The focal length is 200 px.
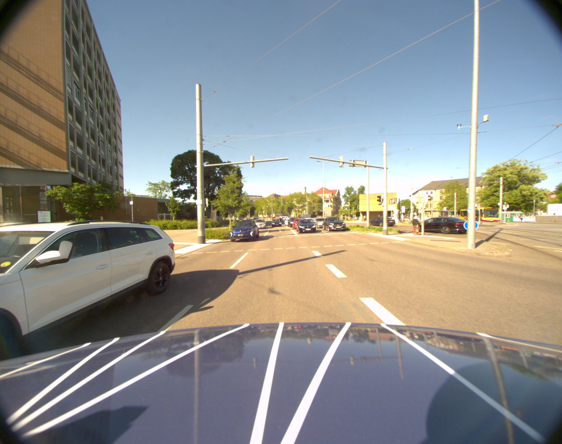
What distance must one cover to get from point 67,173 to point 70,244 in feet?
109

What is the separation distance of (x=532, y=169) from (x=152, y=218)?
113931mm

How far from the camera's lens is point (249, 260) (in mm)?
8459

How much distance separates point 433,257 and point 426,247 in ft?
7.14

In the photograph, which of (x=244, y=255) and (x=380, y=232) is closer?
(x=244, y=255)

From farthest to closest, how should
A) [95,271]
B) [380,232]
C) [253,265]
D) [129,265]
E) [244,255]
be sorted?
[380,232], [244,255], [253,265], [129,265], [95,271]

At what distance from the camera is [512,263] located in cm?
635

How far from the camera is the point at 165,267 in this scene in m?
4.73

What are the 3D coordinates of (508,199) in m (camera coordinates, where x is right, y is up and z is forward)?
(76.48, 8.39, 66.56)

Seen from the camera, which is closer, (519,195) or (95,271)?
(95,271)

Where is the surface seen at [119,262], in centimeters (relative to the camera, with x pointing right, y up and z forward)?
(-285, -67, 345)

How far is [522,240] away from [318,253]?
1355 cm

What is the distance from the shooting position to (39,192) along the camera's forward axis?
28.4 meters

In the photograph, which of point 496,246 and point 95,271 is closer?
point 95,271

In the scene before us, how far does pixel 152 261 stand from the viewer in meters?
4.22

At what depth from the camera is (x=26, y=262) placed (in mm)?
2341

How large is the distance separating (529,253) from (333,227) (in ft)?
43.3

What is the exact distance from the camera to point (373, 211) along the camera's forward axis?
174 ft

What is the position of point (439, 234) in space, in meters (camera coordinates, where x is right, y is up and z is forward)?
(13.77, -0.90, 17.23)

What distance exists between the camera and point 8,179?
22.5m

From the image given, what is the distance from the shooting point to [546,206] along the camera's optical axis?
145 ft

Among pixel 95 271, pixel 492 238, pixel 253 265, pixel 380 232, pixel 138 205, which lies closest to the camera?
pixel 95 271

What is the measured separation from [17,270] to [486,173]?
354ft
